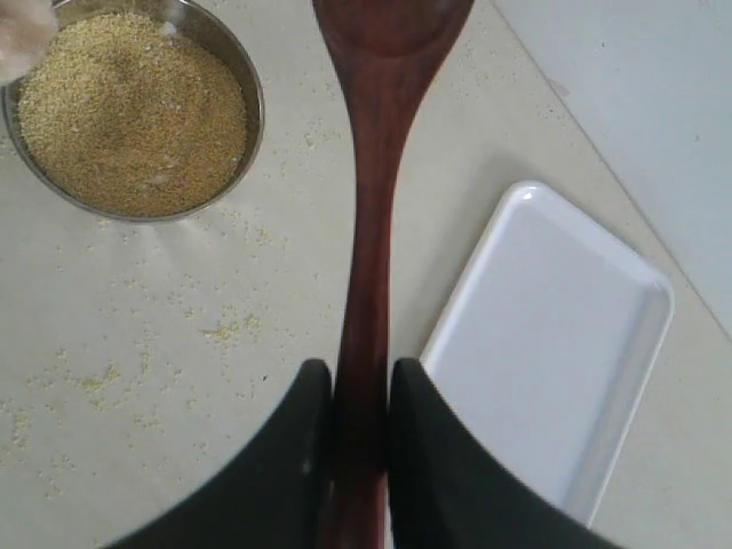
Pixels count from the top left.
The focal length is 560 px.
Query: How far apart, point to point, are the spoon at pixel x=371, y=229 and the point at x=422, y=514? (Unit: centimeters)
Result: 5.4 centimetres
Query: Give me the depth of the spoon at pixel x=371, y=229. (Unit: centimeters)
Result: 11.2 centimetres
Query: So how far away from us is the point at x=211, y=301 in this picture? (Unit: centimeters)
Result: 38.5 centimetres
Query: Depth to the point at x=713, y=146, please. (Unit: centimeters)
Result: 41.7 centimetres
